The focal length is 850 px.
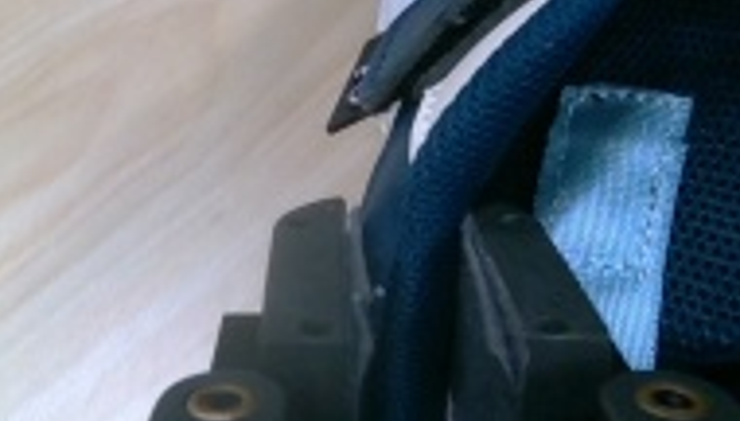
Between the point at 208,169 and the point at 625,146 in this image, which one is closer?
the point at 625,146

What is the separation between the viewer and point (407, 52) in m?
0.094

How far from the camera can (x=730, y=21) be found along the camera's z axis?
0.370 feet

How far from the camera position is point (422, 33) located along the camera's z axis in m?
0.093

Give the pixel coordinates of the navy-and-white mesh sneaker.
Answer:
(738, 196)

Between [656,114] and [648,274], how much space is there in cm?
2.1

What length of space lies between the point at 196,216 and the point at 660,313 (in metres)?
0.101

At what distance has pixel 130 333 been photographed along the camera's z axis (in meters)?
0.171

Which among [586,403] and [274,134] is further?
[274,134]

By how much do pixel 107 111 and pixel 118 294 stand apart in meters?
0.043

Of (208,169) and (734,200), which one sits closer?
(734,200)

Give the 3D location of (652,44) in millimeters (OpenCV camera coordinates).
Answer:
(38, -22, 116)

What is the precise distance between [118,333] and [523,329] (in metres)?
0.117

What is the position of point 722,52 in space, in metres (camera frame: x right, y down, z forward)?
(0.046, -0.021, 0.113)

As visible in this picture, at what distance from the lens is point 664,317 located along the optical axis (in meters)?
0.114

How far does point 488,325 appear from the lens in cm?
8.3

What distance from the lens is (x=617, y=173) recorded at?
0.114 metres

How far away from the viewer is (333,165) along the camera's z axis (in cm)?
18.6
